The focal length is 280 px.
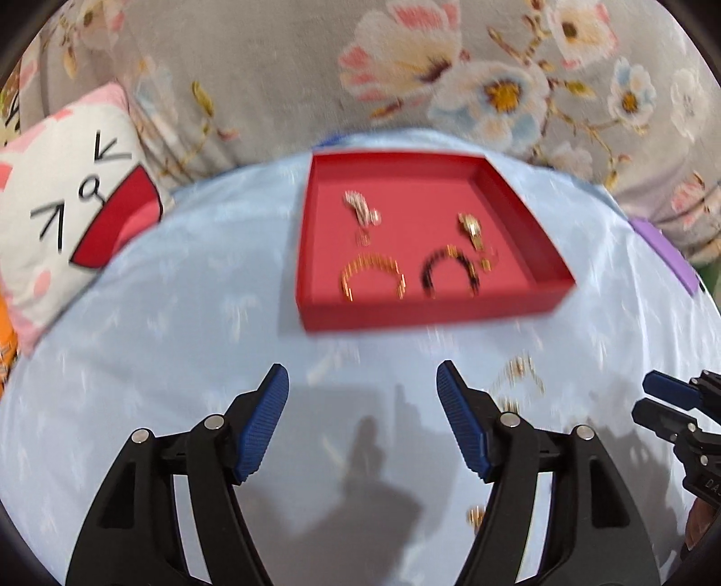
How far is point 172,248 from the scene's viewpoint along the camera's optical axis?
0.966 ft

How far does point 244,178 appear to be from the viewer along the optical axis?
15.28 inches

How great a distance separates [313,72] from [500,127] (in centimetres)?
31.7

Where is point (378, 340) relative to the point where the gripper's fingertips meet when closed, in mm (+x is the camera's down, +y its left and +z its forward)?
(3, -14, 85)

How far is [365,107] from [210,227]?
28.8 centimetres

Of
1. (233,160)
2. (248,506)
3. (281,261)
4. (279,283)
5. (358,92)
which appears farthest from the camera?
(233,160)

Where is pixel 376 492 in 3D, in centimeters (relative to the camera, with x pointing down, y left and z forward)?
(12.0, -1.0, 13.5)

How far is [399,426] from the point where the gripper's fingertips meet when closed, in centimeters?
6.9

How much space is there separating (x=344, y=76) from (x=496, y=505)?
45.3cm

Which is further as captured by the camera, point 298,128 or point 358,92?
point 298,128

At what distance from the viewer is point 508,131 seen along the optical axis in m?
0.374

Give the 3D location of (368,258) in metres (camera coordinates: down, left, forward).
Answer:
(-0.034, -0.008, 0.271)

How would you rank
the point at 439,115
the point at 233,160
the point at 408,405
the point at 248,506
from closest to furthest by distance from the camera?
1. the point at 248,506
2. the point at 408,405
3. the point at 439,115
4. the point at 233,160

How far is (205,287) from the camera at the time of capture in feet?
0.842

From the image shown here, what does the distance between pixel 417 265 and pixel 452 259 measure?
0.130 ft

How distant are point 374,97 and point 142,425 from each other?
484mm

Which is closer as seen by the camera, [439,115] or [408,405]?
[408,405]

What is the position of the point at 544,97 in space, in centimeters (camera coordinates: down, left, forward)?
(-32.8, -30.9, 30.1)

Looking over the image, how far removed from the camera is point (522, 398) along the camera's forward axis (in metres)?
0.174

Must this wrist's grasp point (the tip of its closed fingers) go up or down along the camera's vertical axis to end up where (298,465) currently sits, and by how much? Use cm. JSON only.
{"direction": "down", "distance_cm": 7.4}

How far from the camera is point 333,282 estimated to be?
0.834 feet

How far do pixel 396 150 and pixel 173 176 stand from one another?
419mm

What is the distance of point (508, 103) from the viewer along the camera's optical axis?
0.327m

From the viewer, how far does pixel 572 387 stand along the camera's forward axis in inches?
6.85

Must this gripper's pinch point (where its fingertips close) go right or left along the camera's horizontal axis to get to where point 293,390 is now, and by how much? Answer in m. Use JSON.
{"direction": "left", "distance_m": 0.048}

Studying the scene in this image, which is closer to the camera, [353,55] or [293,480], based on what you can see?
[293,480]

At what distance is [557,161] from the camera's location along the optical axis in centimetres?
40.7
